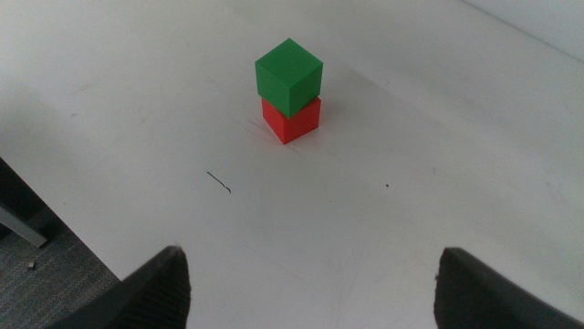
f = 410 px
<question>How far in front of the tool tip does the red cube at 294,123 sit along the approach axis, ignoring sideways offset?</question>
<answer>346 mm.</answer>
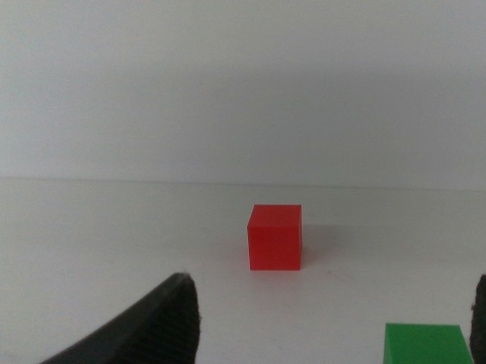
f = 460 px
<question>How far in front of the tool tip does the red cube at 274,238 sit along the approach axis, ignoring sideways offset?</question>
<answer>292 mm.</answer>
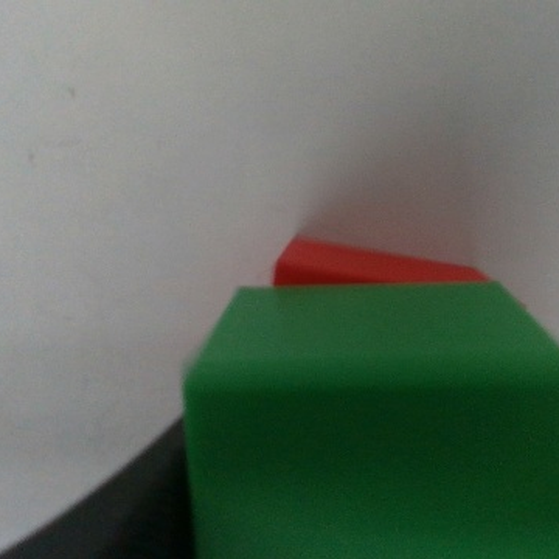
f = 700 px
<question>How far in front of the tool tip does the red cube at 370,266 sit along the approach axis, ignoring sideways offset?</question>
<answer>63 mm.</answer>
